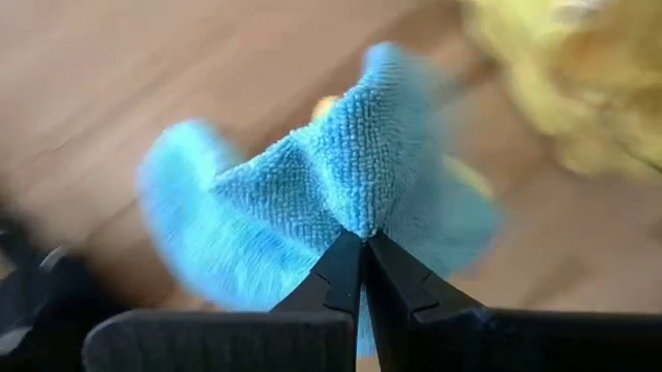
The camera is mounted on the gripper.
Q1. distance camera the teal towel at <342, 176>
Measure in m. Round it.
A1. 0.10

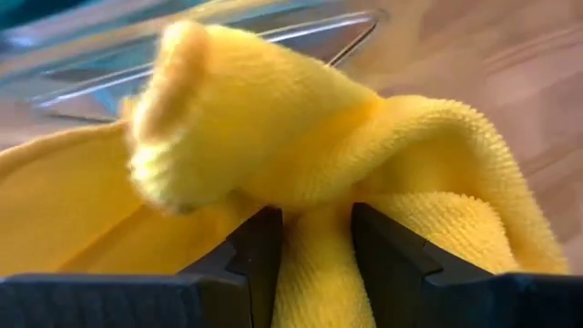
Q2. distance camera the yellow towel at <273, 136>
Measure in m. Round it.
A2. 0.09

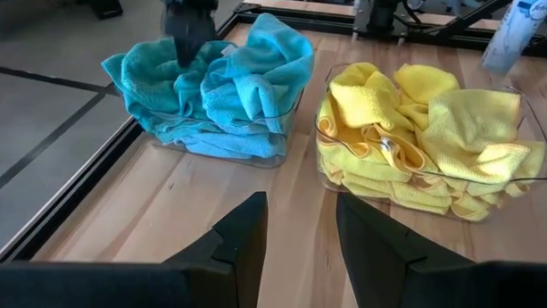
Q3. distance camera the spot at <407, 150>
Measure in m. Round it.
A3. 0.31

